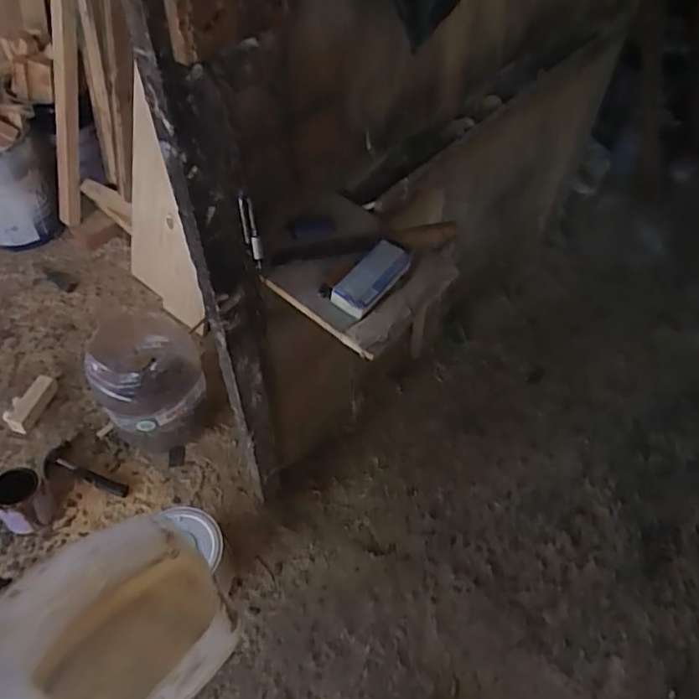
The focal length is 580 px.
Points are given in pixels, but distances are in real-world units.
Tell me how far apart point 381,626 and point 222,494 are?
0.485m

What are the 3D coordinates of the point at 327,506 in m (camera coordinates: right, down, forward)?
(-0.054, 0.385, 1.411)

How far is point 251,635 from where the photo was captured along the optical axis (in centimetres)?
123.9

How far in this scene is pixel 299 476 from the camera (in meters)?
1.476

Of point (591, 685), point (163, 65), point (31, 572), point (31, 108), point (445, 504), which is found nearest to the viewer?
point (31, 572)

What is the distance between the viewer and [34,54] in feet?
5.639

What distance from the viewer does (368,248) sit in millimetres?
895

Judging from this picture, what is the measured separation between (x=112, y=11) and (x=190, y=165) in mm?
877

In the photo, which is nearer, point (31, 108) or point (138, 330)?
point (138, 330)

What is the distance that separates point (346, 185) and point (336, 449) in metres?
0.730

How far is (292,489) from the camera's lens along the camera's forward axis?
4.753ft

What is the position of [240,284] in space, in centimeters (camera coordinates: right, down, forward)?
(-15.9, -9.5, 84.2)

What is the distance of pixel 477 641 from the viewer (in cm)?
127.7

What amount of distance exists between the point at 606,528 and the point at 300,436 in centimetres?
80.5

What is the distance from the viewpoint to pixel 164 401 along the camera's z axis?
4.302 ft

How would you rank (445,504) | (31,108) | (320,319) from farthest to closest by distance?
1. (31,108)
2. (445,504)
3. (320,319)

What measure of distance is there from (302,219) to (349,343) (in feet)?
0.787

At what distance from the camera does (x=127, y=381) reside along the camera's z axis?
49.65 inches

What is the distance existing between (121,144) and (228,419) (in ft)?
2.767

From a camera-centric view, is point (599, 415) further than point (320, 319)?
Yes

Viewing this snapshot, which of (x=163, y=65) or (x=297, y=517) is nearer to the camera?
(x=163, y=65)

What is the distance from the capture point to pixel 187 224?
0.748 metres

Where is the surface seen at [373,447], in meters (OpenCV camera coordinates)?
(0.062, 0.252, 1.486)
